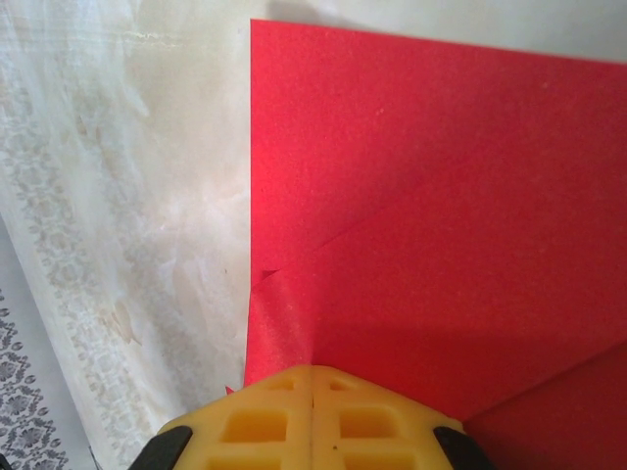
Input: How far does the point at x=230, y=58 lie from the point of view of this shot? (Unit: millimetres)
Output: approximately 81 mm
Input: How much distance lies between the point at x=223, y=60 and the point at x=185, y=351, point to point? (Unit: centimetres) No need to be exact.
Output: approximately 11 cm
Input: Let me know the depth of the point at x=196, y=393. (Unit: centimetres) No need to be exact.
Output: approximately 16 cm
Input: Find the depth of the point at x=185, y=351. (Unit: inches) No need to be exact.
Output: approximately 6 in
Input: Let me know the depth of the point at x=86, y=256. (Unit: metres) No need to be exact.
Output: approximately 0.23 m
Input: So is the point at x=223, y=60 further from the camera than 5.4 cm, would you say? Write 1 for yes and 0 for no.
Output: 1
